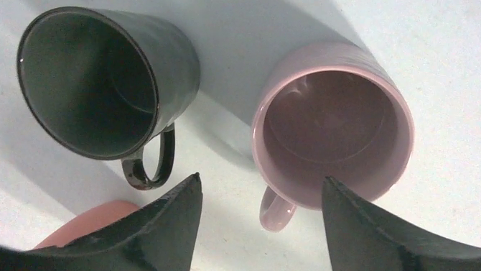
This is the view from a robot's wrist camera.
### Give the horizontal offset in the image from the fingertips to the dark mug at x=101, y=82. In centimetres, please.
12.8 centimetres left

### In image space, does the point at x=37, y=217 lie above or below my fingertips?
below

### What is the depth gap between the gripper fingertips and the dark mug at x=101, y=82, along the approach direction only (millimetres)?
113 millimetres

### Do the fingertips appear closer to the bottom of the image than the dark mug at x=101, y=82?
yes

